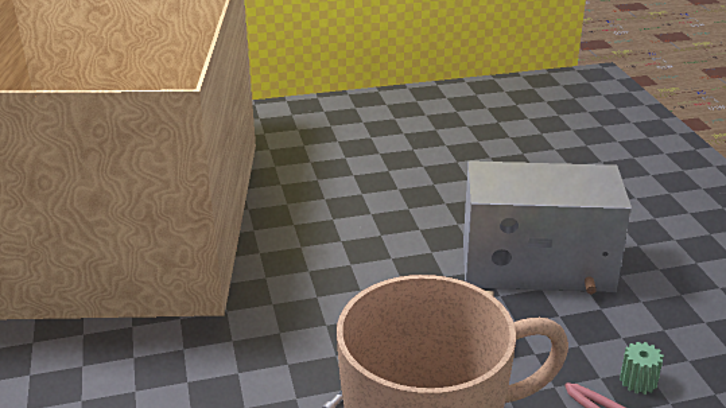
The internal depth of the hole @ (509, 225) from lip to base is 0.9 cm.
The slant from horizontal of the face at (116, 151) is 90°.
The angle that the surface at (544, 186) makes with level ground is 0°.
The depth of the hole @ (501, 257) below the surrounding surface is 1.7 cm.
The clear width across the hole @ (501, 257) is 1.5 cm.
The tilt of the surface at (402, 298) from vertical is 2°.
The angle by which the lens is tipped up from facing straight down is 57°.
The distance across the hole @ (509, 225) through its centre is 1.3 cm.
